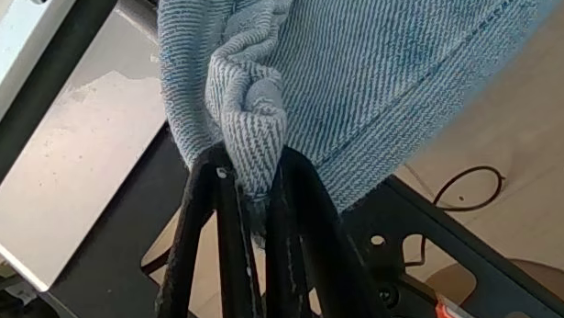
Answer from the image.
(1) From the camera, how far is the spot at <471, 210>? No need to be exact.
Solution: Around 1060 mm.
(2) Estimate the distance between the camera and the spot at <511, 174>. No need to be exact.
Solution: Around 1019 mm.
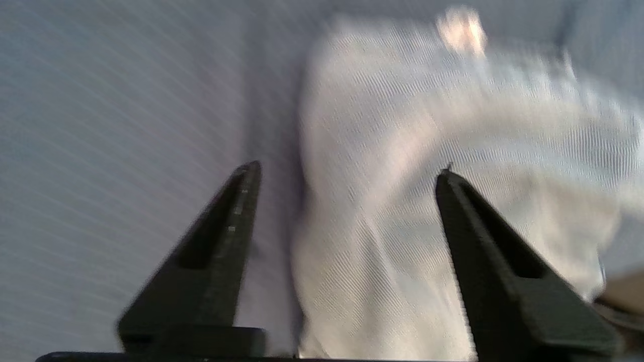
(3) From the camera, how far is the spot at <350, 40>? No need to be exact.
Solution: Around 189 mm.
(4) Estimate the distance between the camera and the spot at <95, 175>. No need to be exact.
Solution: Around 157 mm.
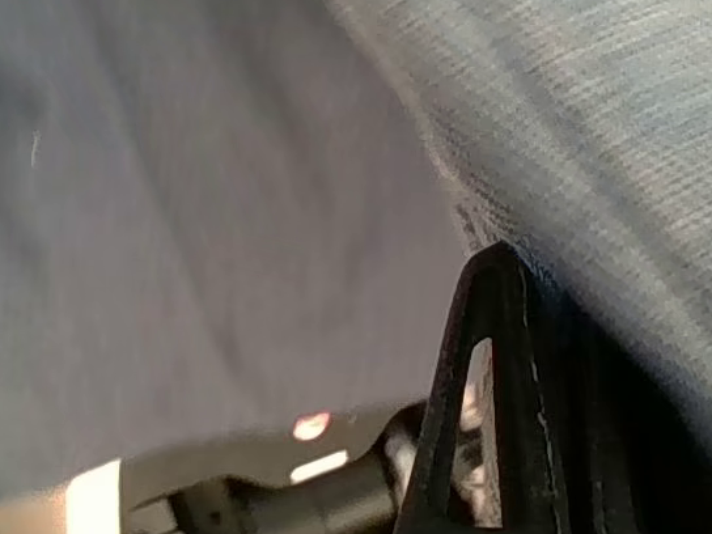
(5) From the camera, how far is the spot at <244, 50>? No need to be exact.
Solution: Around 185 mm.
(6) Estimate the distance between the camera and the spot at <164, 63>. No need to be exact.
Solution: Around 178 mm.
